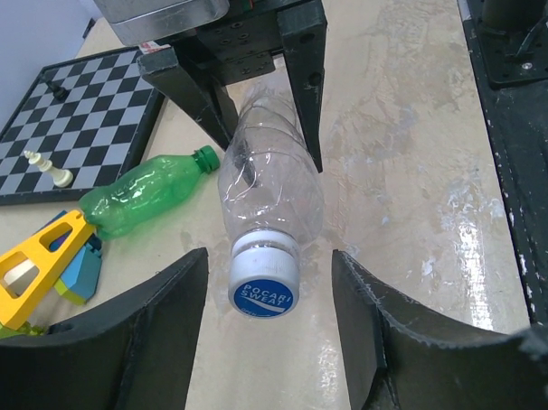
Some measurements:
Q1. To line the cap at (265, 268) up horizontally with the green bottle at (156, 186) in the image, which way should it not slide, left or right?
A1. right

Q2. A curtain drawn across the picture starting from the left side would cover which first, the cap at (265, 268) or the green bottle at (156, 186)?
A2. the green bottle

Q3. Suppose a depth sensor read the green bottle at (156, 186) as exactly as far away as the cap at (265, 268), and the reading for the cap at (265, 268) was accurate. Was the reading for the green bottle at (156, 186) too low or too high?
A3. too low

